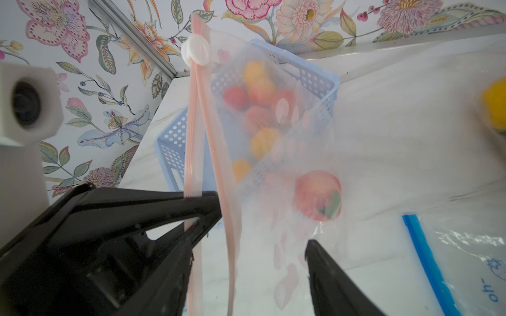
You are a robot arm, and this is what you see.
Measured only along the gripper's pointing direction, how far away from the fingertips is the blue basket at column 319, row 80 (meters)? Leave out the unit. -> 0.277
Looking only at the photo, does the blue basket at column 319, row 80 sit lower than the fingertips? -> no
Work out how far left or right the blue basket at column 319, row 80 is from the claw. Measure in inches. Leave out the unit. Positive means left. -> -5.0
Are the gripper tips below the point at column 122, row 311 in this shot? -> no
